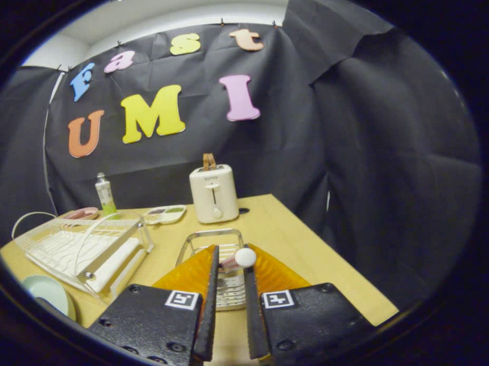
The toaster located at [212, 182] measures 0.12 m across.
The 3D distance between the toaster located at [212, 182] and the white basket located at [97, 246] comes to 0.39 m.
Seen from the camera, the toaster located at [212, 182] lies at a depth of 0.45 m.
